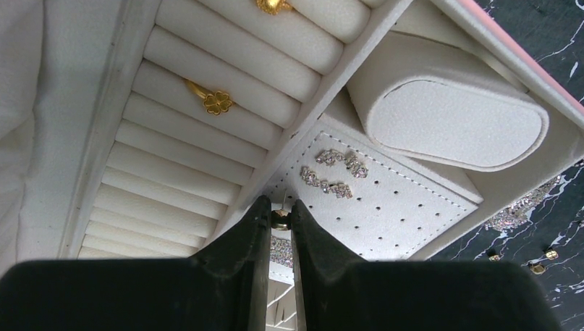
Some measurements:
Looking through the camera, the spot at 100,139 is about 11.5 centimetres away.
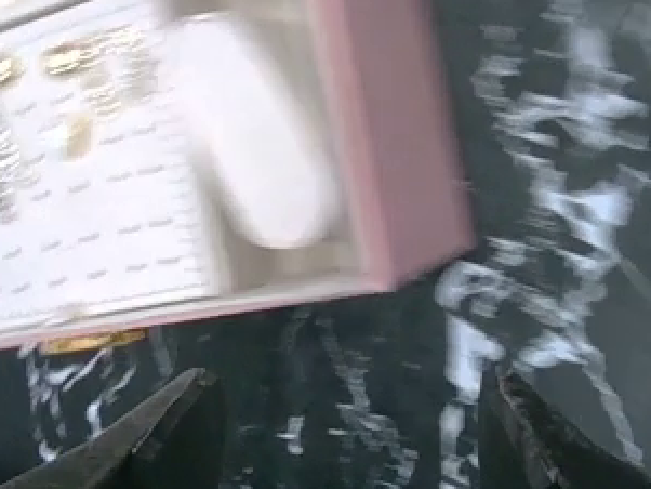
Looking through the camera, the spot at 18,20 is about 30.8 centimetres away.
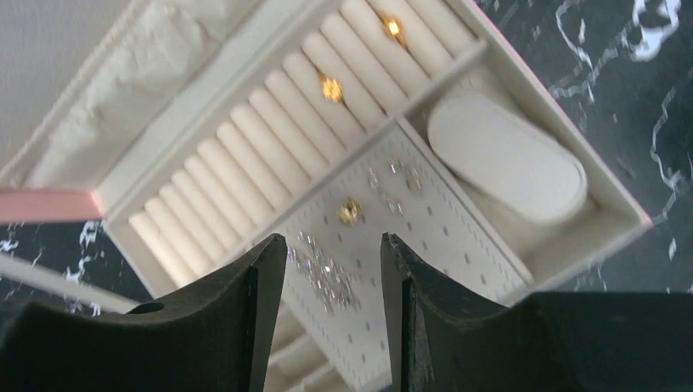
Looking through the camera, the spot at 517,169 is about 15.4 centimetres away.
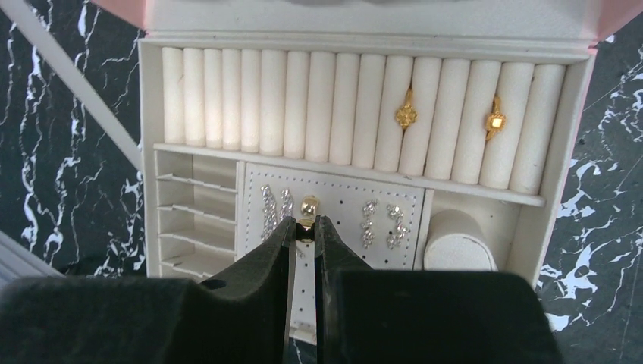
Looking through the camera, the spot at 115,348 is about 2.9 centimetres away.
